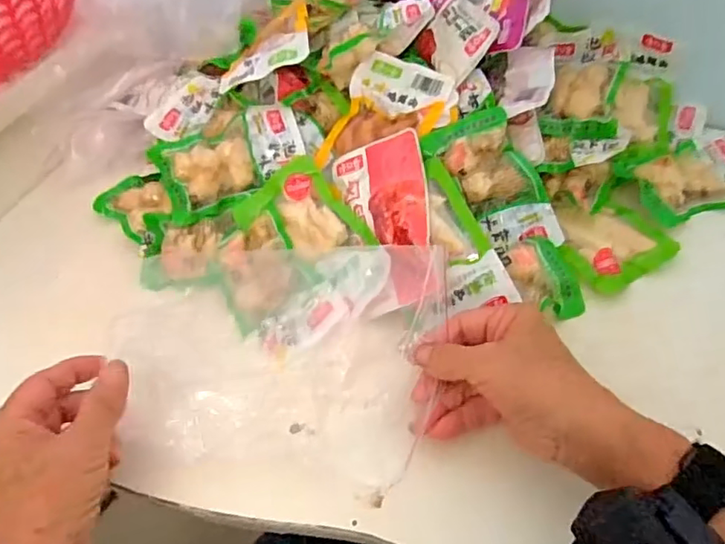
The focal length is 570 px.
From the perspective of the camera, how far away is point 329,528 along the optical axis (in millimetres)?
352

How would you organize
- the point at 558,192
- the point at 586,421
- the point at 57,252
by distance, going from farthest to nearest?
the point at 57,252 > the point at 558,192 > the point at 586,421

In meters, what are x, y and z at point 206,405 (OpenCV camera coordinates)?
(-0.104, 0.090, 0.390)

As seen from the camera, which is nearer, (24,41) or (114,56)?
(24,41)

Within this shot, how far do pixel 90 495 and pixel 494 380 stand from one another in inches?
9.15

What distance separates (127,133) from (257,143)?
14.8 cm

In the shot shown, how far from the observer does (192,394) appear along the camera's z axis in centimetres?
39.1

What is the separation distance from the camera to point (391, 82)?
478mm

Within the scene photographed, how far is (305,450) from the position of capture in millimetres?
378

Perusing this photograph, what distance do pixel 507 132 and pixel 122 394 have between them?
1.119 ft

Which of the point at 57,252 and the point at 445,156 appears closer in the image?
the point at 445,156

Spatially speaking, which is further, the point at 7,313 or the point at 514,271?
the point at 7,313

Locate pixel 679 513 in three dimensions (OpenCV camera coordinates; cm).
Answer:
(14.8, 11.3, 25.7)

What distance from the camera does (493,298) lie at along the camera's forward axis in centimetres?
39.7

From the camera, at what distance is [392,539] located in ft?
1.12

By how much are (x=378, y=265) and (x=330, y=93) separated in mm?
173

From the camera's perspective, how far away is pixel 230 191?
49.8 cm

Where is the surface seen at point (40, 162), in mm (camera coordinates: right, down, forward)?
(-291, -100, 536)

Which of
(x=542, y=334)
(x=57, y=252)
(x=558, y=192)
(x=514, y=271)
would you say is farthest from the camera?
(x=57, y=252)

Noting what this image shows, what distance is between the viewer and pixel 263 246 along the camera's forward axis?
44.8cm

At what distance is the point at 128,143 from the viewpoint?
554 millimetres

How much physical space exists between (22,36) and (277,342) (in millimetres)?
333

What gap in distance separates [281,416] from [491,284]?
0.17 m
